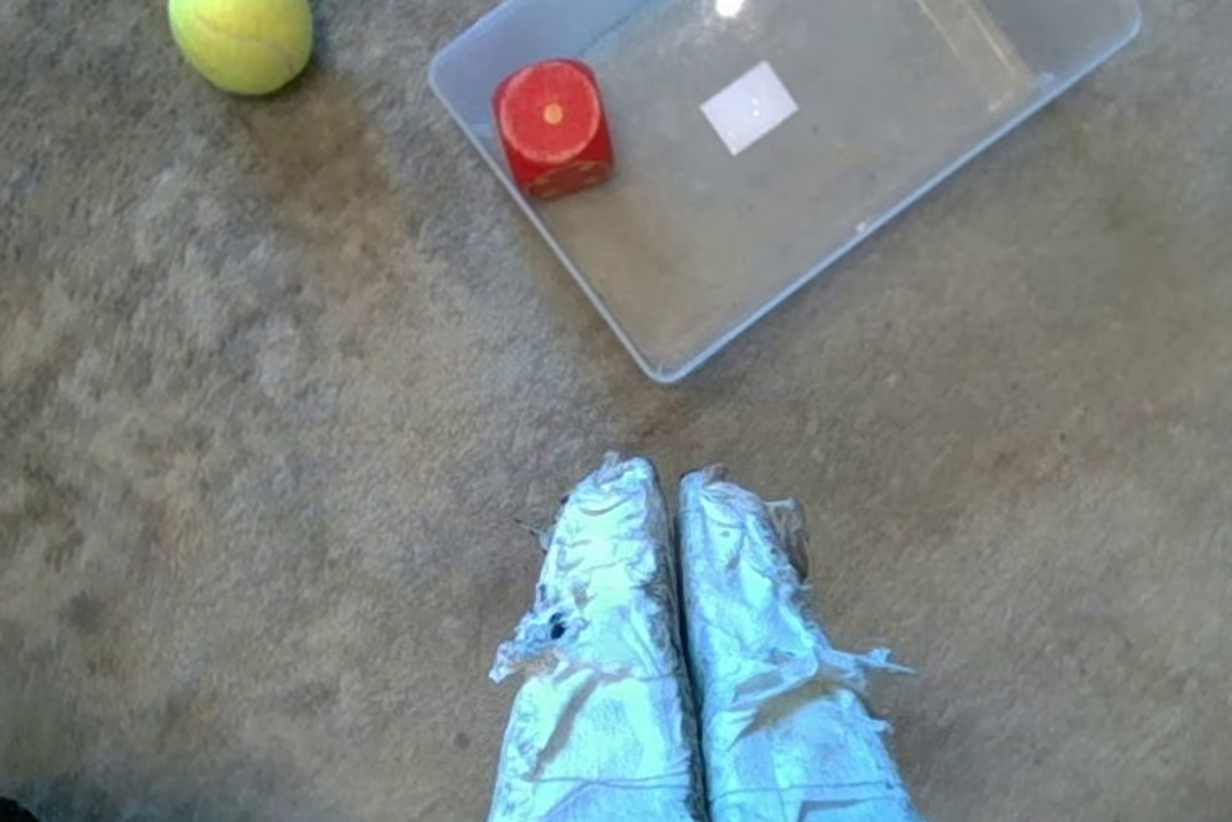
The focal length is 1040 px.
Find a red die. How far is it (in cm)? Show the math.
Pixel: (554, 126)
Opposite edges: (536, 61), (569, 194)
Size in the image = √((569 − 536)² + (194 − 61)²) = 137 px
Actual size ≈ 6.1 cm
Depth = focal length × actual size ÷ size in the image = 1040 × 6.1 ÷ 137 = 46.3 cm
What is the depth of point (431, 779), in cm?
55.3
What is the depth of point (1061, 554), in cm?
53.7
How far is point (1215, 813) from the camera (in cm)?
54.4
